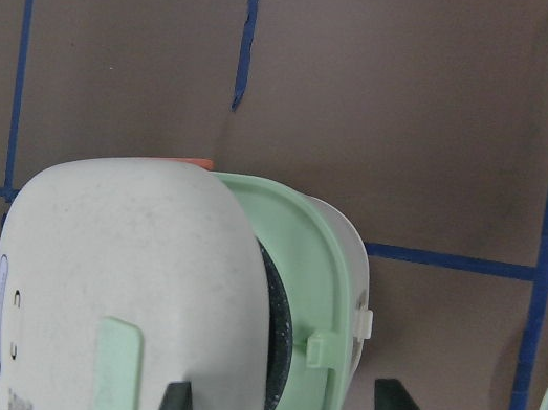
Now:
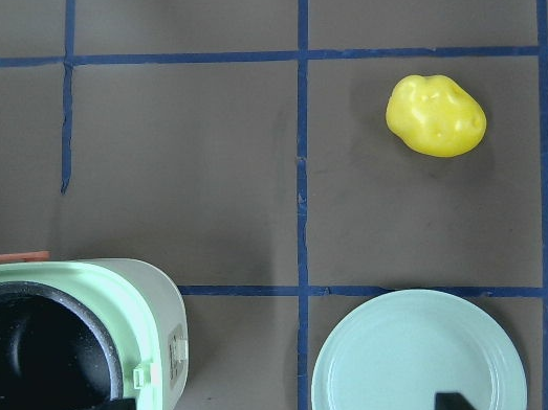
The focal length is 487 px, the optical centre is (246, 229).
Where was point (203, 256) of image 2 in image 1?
[400, 207]
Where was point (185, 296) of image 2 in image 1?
[369, 256]
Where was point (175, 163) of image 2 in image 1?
[380, 79]
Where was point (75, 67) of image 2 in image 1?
out of view
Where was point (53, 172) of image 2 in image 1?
[226, 82]
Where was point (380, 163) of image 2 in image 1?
out of view
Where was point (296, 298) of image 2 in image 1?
[529, 284]
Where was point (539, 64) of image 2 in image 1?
out of view
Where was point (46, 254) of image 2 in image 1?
[208, 164]
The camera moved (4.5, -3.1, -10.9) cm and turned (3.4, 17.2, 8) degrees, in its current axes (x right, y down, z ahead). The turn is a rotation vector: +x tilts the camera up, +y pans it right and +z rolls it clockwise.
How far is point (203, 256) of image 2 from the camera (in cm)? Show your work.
Match in image 1: (400, 207)
Lens distortion: small
Corrected for the turn = (400, 207) rotated by (-3.4, -17.2, -8) degrees = (247, 226)
Parallax in x = 247 - 203 = 44 px
Pixels from centre = 247 - 246 = 1 px
Depth = (focal length * move right - pixels from centre * move ahead) / parallax = (487 * 4.5 - 1 * (-10.9)) / 44 = (2191.5 - (-10.9)) / 44 = 2202.4 / 44 = 50.1 cm
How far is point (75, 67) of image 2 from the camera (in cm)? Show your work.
Match in image 1: out of view, so can't triangulate
Depth by eye ~ 51.3 cm
